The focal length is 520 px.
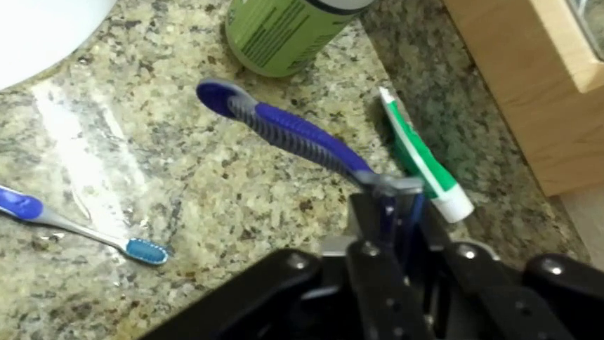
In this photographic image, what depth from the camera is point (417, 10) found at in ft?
1.274

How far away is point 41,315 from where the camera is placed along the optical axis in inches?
10.94

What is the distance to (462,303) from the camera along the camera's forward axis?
4.48 inches

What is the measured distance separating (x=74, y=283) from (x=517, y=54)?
0.308 metres

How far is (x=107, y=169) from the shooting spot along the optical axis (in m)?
0.312

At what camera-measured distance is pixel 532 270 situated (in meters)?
0.121

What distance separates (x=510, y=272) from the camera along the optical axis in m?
0.124

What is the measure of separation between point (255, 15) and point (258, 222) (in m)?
0.135

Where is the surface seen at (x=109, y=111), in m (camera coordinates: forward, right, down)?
(0.322, -0.120, -0.037)

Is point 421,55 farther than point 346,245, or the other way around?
point 421,55

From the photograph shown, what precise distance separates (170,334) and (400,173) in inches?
13.57

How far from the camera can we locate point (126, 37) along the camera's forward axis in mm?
337

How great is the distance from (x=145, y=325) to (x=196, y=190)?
3.45 inches

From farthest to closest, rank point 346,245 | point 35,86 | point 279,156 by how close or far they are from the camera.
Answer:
point 279,156 → point 35,86 → point 346,245

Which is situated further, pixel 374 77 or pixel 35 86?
pixel 374 77

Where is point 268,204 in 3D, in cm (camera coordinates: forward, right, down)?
(35.7, -2.3, 2.4)

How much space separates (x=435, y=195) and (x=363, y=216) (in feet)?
0.908

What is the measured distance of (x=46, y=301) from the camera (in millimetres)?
280

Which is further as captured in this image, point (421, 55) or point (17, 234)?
point (421, 55)

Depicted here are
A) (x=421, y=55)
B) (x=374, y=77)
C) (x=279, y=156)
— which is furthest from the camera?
(x=374, y=77)

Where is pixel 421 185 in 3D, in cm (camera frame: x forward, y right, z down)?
(16.3, 3.8, 0.5)

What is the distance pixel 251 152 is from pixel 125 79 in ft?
0.313

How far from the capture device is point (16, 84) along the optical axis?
301 mm
